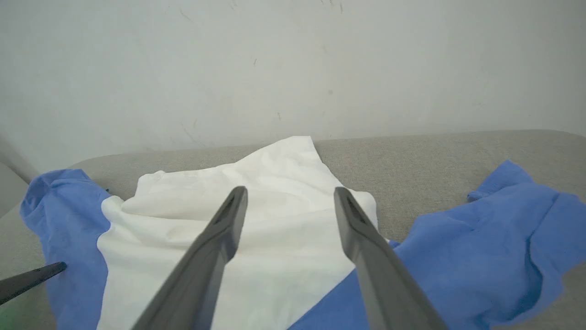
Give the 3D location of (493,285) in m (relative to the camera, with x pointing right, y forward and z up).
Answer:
(0.148, 0.160, -0.089)

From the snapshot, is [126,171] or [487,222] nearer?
[487,222]

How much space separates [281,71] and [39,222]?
476 mm

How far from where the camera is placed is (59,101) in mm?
592

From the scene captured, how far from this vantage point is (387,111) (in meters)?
0.508

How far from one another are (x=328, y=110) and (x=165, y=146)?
1.566ft

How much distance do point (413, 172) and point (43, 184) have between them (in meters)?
0.557

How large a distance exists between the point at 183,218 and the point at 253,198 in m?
0.089

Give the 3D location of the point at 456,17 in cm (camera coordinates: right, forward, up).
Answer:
(28.9, 38.2, 25.9)

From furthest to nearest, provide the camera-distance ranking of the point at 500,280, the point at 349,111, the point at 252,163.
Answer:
the point at 349,111 → the point at 252,163 → the point at 500,280

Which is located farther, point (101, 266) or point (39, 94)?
point (39, 94)

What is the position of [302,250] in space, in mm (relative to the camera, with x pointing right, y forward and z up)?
(10, 223, -85)

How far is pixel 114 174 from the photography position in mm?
424

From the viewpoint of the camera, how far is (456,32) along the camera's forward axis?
39.7cm

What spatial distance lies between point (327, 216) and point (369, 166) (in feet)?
0.421

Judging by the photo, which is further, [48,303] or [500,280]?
[48,303]

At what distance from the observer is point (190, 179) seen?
34.6 cm

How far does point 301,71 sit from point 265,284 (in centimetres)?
41.0

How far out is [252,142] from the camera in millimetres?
606

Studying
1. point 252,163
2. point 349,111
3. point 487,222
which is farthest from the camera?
point 349,111

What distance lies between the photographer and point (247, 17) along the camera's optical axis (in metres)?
0.422

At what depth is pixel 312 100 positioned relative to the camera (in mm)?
512

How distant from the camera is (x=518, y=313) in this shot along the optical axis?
0.155 metres
